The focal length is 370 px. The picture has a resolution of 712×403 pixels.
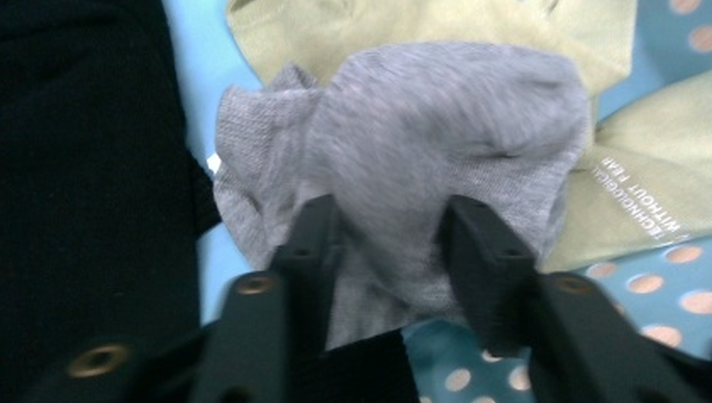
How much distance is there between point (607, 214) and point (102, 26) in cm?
16.0

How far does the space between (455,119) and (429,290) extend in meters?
0.04

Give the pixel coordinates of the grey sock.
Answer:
(422, 143)

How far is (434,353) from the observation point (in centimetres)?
12.5

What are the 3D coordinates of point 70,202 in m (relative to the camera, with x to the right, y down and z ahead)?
(-0.084, 0.000, 0.108)

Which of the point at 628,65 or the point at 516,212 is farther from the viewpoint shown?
the point at 628,65

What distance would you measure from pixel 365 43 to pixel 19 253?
0.403 ft

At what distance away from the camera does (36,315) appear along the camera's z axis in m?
0.11

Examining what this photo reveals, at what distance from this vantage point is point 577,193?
0.400ft

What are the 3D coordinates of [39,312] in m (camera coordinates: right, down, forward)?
(-0.095, 0.033, 0.110)

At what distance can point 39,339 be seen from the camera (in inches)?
4.36

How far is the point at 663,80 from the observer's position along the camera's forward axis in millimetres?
136

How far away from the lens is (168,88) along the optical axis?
111 millimetres

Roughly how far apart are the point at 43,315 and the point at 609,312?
0.15 meters

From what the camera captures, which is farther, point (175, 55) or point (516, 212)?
point (175, 55)

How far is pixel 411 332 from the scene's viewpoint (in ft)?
0.43

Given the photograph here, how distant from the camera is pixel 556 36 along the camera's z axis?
11.7cm
